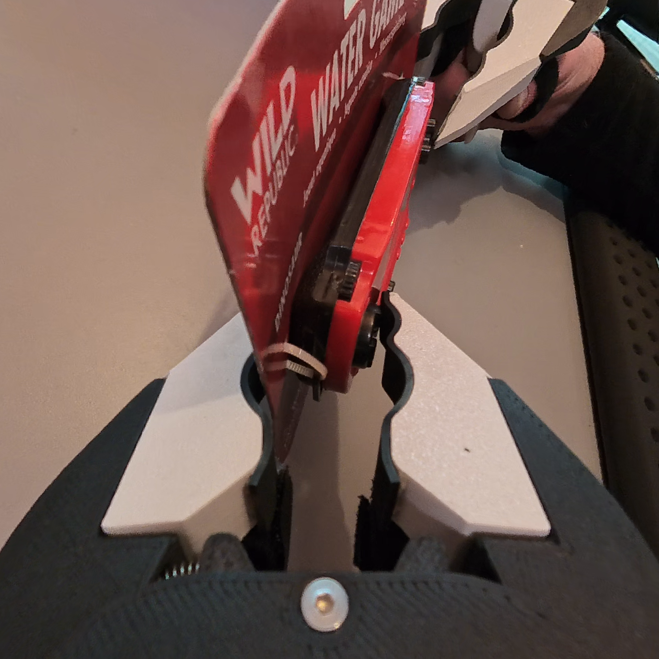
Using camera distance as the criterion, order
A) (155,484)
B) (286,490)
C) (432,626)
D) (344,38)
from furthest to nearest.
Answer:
(286,490), (344,38), (155,484), (432,626)

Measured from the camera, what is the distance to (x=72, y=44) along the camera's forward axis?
20.7 centimetres

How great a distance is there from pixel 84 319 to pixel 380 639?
0.515ft

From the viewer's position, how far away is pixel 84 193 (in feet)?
0.578

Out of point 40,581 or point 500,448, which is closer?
point 40,581

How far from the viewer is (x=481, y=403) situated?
0.279ft

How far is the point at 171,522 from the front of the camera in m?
0.061

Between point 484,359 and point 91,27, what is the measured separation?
0.296m

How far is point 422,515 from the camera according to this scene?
6.6 cm

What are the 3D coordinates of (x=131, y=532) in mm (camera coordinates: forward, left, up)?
(61, 32, -33)

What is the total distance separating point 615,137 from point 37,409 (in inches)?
16.11

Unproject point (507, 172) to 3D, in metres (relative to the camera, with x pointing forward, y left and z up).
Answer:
(0.351, -0.161, 0.141)

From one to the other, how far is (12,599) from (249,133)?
75 millimetres

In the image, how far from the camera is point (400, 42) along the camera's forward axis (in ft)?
0.458

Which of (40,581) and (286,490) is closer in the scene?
(40,581)

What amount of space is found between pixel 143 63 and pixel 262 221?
22.0cm

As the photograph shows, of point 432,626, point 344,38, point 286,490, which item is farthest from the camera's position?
point 286,490

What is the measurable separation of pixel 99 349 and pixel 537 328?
0.895ft

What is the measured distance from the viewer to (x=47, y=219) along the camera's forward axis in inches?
6.47

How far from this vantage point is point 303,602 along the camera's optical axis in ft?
0.161

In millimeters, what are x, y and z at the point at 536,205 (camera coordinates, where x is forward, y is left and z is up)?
(348, -186, 110)

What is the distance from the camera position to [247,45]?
0.267 m
